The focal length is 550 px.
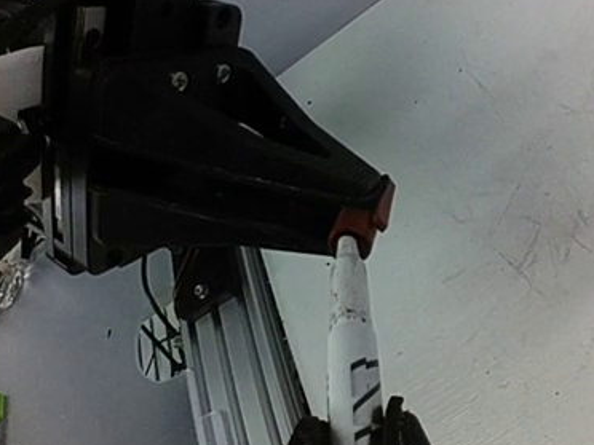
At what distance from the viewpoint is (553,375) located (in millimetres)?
305

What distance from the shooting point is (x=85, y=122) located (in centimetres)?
15.1

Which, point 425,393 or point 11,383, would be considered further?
point 11,383

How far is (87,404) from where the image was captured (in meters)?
0.550

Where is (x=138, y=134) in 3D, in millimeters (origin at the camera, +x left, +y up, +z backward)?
(43, 23, -145)

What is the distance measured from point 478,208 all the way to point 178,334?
0.979ft

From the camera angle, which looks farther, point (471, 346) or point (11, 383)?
point (11, 383)

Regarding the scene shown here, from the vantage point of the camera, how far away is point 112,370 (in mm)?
548

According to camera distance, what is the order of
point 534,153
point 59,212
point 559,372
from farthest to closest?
point 534,153, point 559,372, point 59,212

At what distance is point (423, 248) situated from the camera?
0.406 meters

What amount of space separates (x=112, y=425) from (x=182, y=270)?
17.6 centimetres

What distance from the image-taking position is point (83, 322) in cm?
61.8

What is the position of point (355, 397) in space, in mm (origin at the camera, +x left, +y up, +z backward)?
(-10, -32, -95)

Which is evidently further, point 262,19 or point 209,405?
point 262,19

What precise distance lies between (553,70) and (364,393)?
1.297 feet

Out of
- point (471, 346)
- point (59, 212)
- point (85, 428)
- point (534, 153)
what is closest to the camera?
point (59, 212)

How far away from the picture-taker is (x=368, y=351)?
0.341ft

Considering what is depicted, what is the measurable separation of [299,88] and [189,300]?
0.260m

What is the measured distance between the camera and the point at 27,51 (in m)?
0.151

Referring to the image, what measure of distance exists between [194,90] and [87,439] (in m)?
0.489

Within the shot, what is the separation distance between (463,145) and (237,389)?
26.9cm

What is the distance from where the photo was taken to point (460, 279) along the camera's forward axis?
1.233 feet

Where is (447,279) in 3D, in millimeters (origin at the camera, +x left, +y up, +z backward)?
(-107, -42, -382)
